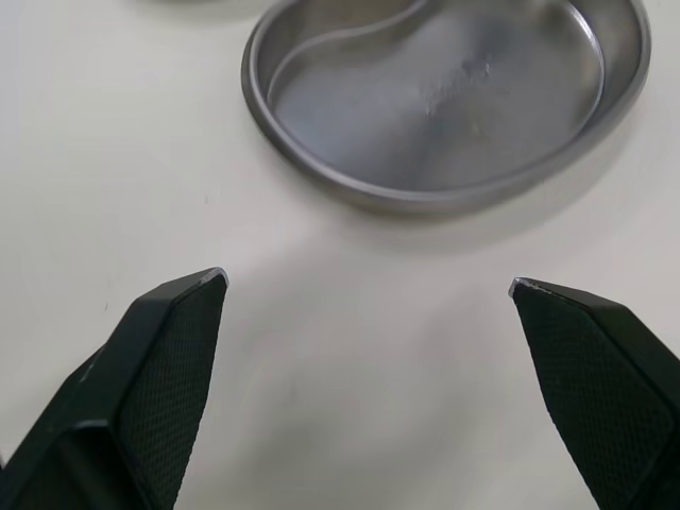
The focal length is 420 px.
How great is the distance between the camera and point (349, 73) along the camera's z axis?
0.586 feet

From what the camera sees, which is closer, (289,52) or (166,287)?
(166,287)

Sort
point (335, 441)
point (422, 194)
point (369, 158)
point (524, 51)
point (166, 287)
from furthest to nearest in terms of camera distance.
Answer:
point (524, 51) → point (369, 158) → point (422, 194) → point (335, 441) → point (166, 287)

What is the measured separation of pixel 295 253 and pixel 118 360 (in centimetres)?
8.9

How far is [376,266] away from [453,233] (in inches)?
1.26

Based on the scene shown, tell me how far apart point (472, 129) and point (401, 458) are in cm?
13.1

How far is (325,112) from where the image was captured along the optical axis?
6.73 inches

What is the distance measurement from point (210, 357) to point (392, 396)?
0.058 m

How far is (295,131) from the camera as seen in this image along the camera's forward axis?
0.167m

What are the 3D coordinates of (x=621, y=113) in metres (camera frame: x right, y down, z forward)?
(0.106, -0.055, 0.154)

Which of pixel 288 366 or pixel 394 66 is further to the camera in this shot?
pixel 394 66

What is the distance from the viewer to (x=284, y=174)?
15.8cm

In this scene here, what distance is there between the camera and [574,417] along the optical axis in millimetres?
76

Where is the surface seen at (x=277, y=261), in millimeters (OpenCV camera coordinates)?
(-22, 1, 145)

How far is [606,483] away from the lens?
6.8 cm

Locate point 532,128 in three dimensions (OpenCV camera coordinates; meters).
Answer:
(0.082, -0.055, 0.174)

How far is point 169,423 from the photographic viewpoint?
6.8cm

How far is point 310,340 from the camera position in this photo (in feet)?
0.434

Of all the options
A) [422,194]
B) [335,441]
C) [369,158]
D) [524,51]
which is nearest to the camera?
[335,441]

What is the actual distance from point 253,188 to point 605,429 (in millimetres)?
128

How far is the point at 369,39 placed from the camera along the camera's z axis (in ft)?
0.607

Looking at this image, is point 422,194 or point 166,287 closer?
point 166,287

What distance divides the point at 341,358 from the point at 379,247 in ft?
0.141
